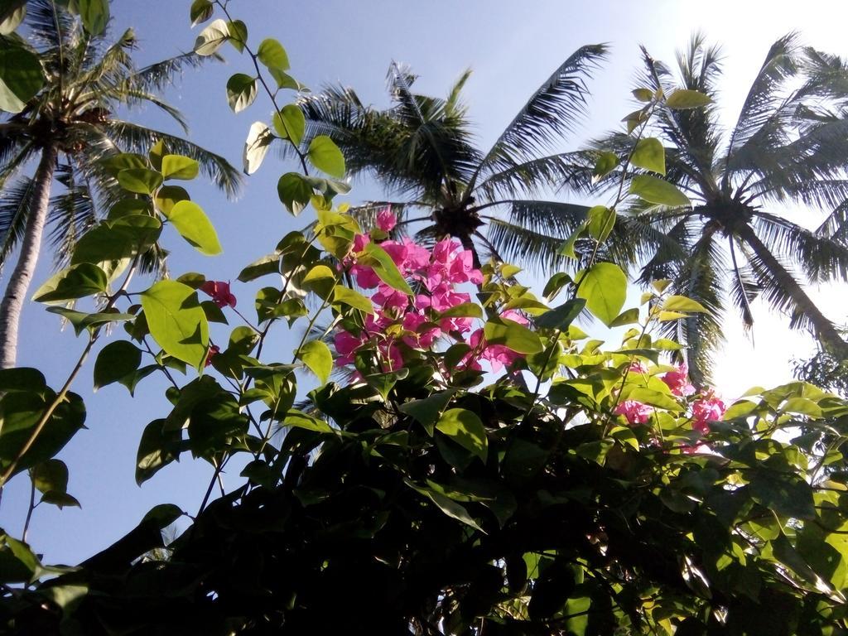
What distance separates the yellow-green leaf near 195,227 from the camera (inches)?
43.7 in
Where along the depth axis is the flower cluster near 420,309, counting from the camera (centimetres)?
148.7 cm
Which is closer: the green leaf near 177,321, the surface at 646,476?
The green leaf near 177,321
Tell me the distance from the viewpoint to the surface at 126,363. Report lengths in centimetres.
110.7 cm
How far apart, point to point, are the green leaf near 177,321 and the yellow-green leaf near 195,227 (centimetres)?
12.2 cm
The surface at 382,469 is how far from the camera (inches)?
46.3 in
